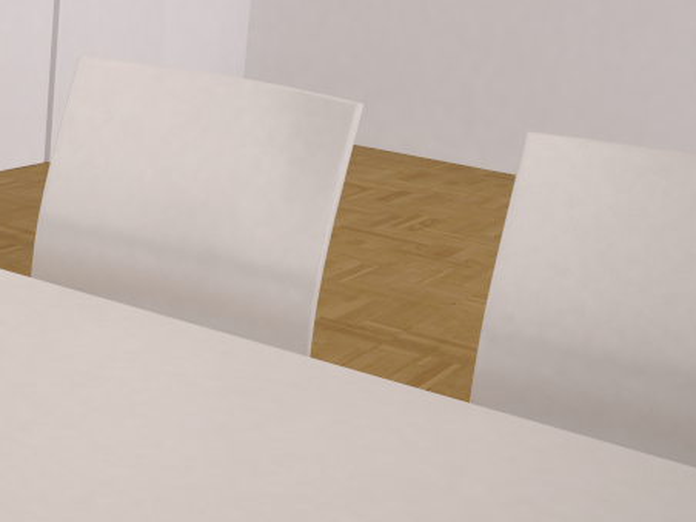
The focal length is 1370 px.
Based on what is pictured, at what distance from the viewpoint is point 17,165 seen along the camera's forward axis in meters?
5.45

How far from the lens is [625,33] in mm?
6060

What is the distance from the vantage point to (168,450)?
46.0 inches

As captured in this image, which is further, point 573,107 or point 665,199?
point 573,107

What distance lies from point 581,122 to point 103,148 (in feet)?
14.7

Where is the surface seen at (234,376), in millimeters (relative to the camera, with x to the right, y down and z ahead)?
(-112, 113, 1357)

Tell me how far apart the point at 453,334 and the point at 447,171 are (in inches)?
95.7

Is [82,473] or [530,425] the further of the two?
[530,425]

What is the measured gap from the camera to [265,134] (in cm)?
190

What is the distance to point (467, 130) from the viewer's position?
647 centimetres

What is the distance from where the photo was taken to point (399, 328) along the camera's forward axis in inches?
156

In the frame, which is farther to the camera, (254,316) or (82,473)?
(254,316)

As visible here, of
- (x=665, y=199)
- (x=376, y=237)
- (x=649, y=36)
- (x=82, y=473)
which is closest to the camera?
(x=82, y=473)

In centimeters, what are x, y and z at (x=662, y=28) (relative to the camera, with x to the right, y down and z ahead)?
(134, -100, 599)

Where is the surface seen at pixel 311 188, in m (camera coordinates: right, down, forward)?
(-0.05, -0.10, 1.84)

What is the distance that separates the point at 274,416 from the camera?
127 cm

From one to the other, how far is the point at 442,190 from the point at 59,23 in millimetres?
1769

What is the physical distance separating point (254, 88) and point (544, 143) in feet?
1.43

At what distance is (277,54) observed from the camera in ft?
22.5

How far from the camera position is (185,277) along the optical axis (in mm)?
1931

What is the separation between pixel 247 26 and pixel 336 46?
20.2 inches

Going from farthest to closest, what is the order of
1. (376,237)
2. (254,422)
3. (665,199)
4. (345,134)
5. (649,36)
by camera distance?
(649,36) → (376,237) → (345,134) → (665,199) → (254,422)

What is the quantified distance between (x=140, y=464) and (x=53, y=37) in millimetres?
4608
